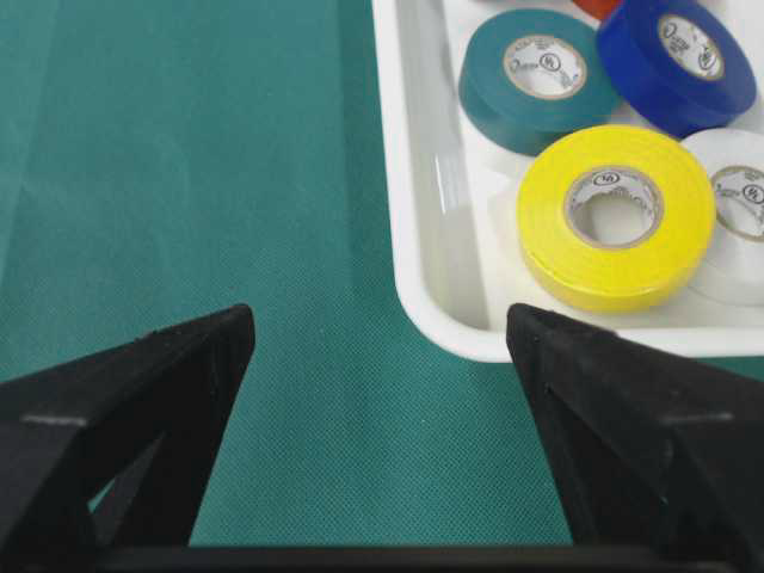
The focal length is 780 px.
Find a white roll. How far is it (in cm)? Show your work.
Position in the image: (731, 273)
Endpoints: (723, 129), (723, 301)
Span in pixels = 301 − 129 = 172 px
Real span ≈ 7.5 cm
Distance = focal length × real span / span in pixels = 780 × 7.5 / 172 = 34.0 cm
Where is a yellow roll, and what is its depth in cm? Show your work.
Position in the image: (635, 164)
Endpoints: (518, 219), (714, 219)
Span in pixels = 714 − 518 = 196 px
Real span ≈ 7.2 cm
Distance = focal length × real span / span in pixels = 780 × 7.2 / 196 = 28.7 cm
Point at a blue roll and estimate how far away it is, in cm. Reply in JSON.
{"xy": [672, 60], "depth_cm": 32.6}
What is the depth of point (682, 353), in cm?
26.3
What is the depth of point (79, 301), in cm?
30.5
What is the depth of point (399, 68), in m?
0.31
